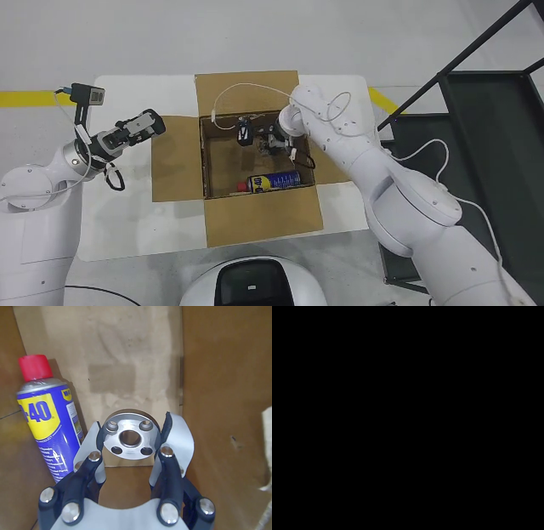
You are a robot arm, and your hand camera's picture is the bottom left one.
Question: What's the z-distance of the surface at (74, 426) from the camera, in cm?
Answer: 17 cm

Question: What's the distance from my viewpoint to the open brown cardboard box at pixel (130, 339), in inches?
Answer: 7 in

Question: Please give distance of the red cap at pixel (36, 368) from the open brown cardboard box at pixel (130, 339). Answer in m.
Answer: 0.12 m

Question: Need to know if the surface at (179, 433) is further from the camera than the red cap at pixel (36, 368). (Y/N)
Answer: N

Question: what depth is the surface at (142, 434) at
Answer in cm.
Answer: 11 cm

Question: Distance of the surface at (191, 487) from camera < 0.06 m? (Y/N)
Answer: N

